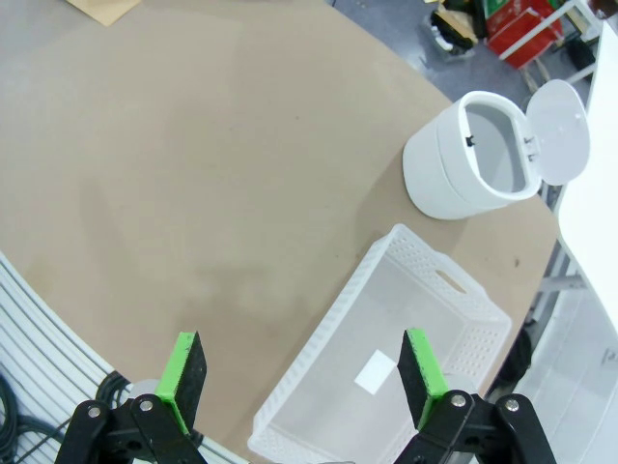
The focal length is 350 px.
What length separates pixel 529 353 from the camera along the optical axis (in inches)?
54.41

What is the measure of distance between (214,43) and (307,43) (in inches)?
5.29

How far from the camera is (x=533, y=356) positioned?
4.706 feet

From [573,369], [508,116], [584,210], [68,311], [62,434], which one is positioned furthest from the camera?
[573,369]

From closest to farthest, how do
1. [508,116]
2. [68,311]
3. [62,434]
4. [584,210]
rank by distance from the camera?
[68,311] → [508,116] → [62,434] → [584,210]

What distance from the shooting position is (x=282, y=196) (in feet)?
1.393

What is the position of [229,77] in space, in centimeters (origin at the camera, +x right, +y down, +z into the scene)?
(-10.7, -21.6, 42.7)

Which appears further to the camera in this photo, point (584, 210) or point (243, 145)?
point (584, 210)

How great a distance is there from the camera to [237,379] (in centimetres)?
38.5

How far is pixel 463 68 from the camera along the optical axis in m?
1.656

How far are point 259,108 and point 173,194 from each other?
155mm

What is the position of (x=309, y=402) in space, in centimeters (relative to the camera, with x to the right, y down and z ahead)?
(0.0, 19.9, 40.2)

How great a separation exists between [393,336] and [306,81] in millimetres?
362

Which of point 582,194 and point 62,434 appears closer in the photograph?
point 62,434

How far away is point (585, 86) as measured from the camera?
2018 mm

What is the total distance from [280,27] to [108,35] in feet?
0.851

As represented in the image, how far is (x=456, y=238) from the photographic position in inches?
18.83

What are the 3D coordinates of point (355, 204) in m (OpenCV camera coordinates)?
(0.059, -0.046, 0.447)

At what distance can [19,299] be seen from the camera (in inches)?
17.54

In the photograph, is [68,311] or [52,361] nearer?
[68,311]

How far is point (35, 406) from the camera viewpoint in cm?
42.5

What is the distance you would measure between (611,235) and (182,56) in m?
0.921

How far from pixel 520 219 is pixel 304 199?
0.372 metres
